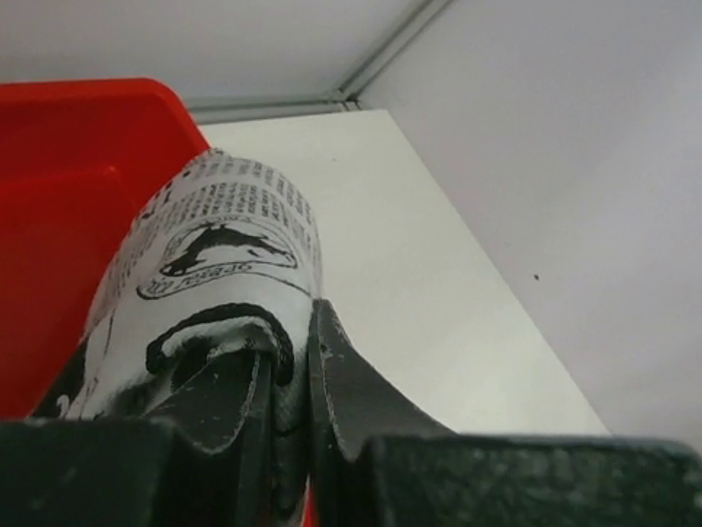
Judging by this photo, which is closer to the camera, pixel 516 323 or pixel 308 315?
pixel 308 315

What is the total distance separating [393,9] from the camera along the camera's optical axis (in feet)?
2.15

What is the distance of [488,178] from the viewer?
0.72m

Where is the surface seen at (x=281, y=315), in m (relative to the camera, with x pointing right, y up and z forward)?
(-0.014, -0.010, 0.112)

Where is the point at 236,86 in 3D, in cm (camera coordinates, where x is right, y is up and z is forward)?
(-12.4, 19.1, 60.0)

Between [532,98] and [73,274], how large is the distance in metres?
0.54

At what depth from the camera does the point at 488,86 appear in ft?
2.26

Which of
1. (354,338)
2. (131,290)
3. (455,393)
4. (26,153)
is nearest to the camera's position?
(131,290)

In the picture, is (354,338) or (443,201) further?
(443,201)

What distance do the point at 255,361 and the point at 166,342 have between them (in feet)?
0.07

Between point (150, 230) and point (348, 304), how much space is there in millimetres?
365

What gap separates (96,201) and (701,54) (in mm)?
576

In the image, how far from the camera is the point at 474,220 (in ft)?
2.44

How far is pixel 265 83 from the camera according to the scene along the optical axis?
63.4 cm

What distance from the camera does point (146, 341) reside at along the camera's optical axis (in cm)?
11.0

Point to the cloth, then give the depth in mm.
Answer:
(225,245), 129 mm

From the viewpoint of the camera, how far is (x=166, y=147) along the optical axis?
37.3 cm

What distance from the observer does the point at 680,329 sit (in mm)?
652
